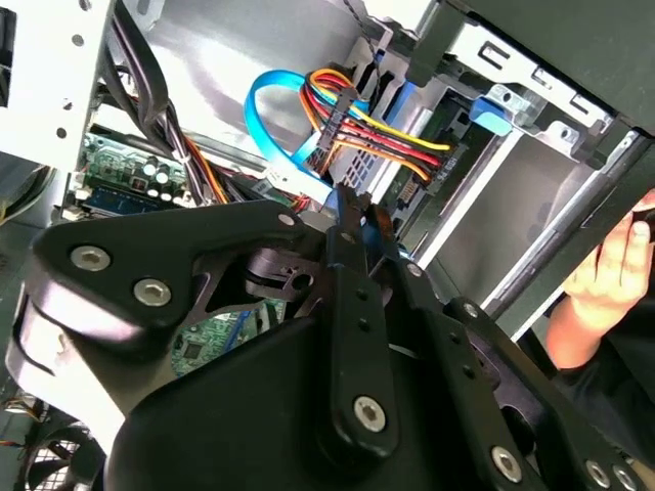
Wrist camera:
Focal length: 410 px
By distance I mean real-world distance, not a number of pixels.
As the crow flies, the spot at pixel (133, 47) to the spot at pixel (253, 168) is 0.164 m.
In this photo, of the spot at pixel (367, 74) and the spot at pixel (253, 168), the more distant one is the spot at pixel (253, 168).
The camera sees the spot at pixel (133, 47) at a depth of 0.152 m.
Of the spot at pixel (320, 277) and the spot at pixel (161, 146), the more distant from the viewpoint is the spot at pixel (161, 146).
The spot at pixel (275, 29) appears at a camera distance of 0.268 m.
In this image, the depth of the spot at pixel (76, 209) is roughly 0.280 m.
